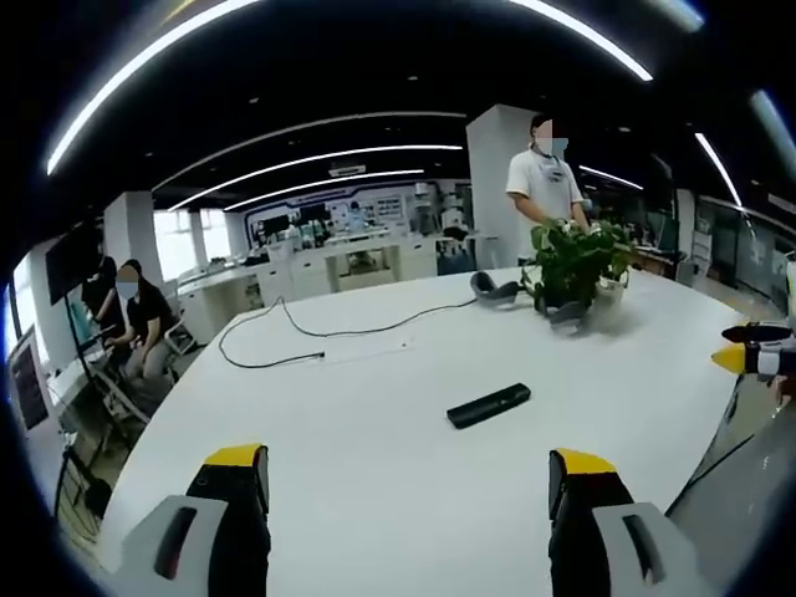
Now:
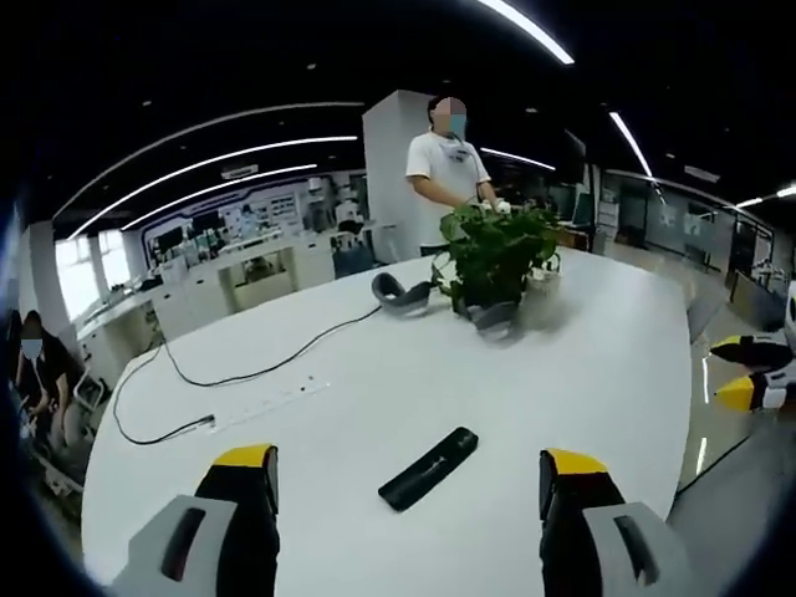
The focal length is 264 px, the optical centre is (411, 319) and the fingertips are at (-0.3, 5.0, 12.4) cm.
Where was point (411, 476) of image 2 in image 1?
[474, 407]
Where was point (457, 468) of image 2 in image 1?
[510, 409]
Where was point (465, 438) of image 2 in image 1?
[521, 391]
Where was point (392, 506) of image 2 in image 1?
[454, 424]
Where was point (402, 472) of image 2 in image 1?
[468, 402]
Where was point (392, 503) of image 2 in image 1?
[455, 421]
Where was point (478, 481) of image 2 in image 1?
[523, 422]
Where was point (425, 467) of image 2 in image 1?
[487, 403]
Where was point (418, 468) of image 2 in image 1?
[481, 402]
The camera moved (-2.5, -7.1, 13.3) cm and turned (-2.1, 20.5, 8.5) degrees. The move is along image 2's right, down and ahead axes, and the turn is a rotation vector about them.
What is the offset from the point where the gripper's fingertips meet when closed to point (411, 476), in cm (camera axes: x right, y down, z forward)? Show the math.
Match in image 1: (474, 407)
Lens distortion: too large to triangulate
Depth by eye ≈ 27.7 cm
Right of the camera ≈ -0.1 cm
Down from the camera ≈ 18.8 cm
From the fingertips = (right, down, depth) - fingertips = (-0.1, 18.8, 27.7) - (-0.3, 5.0, 12.4) = (0.2, 13.8, 15.3) cm
Between the fingers? no
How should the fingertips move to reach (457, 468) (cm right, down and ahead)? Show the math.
Match in image 1: (510, 409)
Lens distortion: too large to triangulate
Depth by eye ≈ 29.2 cm
Right of the camera ≈ 5.7 cm
Down from the camera ≈ 18.8 cm
From the fingertips = (right, down, depth) - fingertips = (5.7, 18.8, 29.2) - (-0.3, 5.0, 12.4) = (6.0, 13.8, 16.8) cm
Between the fingers? no
